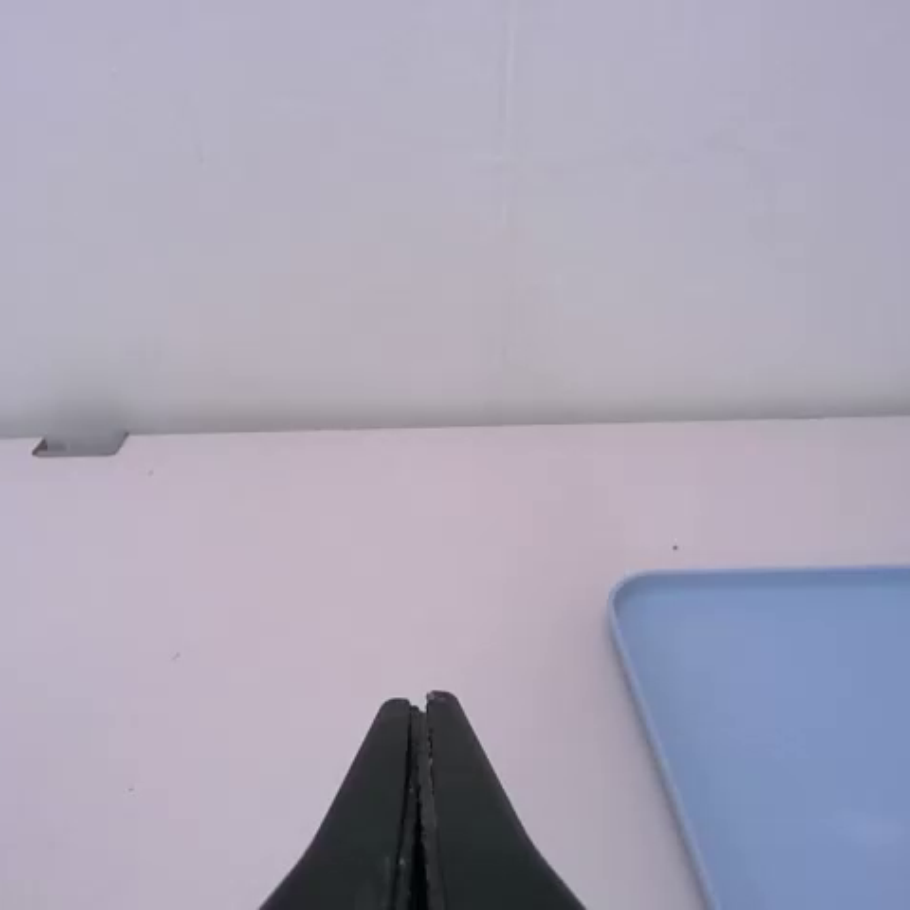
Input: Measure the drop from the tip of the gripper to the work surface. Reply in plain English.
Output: The fingertips are 19.6 centimetres off the work surface.
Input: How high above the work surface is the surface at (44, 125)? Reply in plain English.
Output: The surface at (44, 125) is 21.8 centimetres above the work surface.
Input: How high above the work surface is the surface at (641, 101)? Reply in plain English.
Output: Measured up from the work surface, the surface at (641, 101) is at 22.8 centimetres.
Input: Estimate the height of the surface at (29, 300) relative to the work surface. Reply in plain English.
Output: Relative to the work surface, the height of the surface at (29, 300) is 9.9 centimetres.
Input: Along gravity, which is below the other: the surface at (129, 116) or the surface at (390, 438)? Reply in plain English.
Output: The one that's lower is the surface at (390, 438).
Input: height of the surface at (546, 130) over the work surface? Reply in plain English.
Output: The surface at (546, 130) is 21.1 centimetres above the work surface.
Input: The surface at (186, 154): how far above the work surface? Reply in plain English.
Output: Measured up from the work surface, the surface at (186, 154) is at 19.9 centimetres.
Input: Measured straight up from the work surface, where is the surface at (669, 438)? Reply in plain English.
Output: The surface at (669, 438) is 0.0 centimetres above the work surface.
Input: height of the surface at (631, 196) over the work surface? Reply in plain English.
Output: Relative to the work surface, the height of the surface at (631, 196) is 16.7 centimetres.
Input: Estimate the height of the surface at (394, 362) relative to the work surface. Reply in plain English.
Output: Measured up from the work surface, the surface at (394, 362) is at 4.5 centimetres.
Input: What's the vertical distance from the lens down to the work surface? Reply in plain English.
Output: The lens's height over the work surface is 27.5 centimetres.
